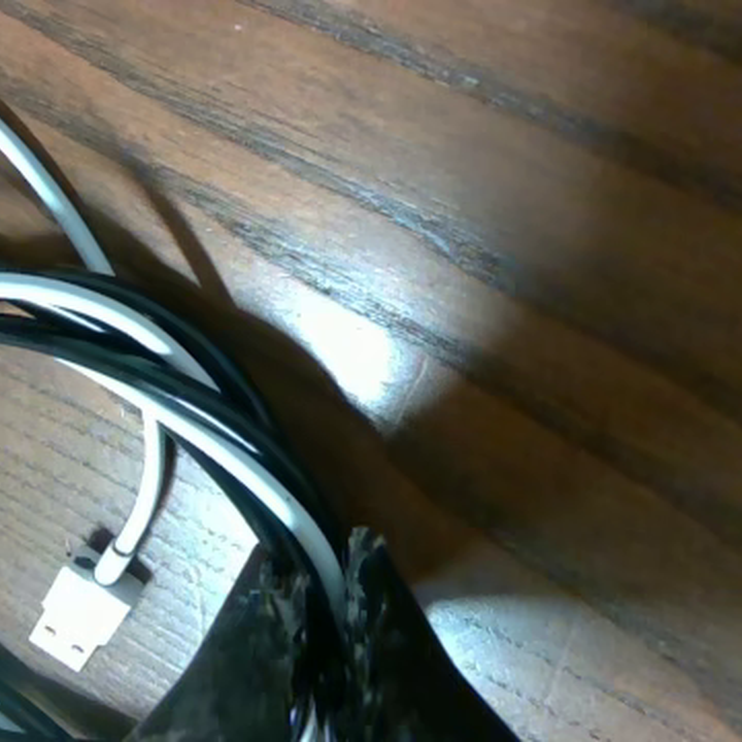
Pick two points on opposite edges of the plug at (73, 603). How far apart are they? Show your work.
Physical size ≈ 1.4 cm
Edges: (50, 589), (114, 630)
Size in the image = √((114 − 50)² + (630 − 589)²) = 76 px
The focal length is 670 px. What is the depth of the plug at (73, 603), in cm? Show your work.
Distance = focal length × physical size / size in the image = 670 × 1.4 / 76 = 12.3 cm
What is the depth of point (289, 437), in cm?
9.4
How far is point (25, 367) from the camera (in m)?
0.11
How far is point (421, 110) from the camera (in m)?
0.07
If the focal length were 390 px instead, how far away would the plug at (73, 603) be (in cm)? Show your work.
Distance = focal length × physical size / size in the image = 390 × 1.4 / 76 = 7.2 cm
